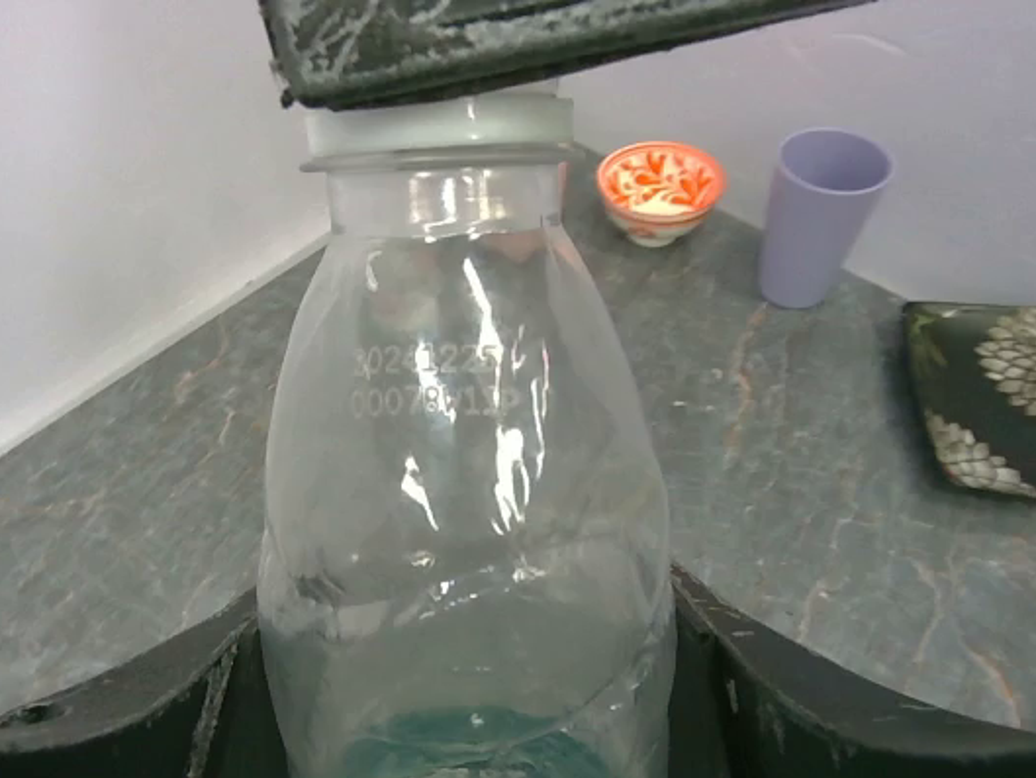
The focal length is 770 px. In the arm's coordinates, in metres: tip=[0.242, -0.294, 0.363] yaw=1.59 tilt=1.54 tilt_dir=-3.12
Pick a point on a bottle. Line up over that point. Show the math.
Bottle: at (465, 592)
Where the gripper would land: (482, 568)
Error right in the picture ≈ 0.002 m
Error up in the picture ≈ -0.036 m
Picture right, in the arm's axes = (cos(yaw), sin(yaw)) = (cos(1.59), sin(1.59)) = (-0.019, 1.000)
Picture up, in the arm's axes = (-sin(yaw), cos(yaw)) = (-1.000, -0.019)
Move = error right × picture right + error up × picture up = 0.002 × (-0.019, 1.000) + (-0.036) × (-1.000, -0.019) = (0.036, 0.003) m
Goal = tip + move = (0.242, -0.294) + (0.036, 0.003) = (0.278, -0.291) m
Length of the move = √(0.036² + 0.003²) = 0.036 m
Lined up before moving (within 0.02 m)? 0.036 ≥ 0.02, so no
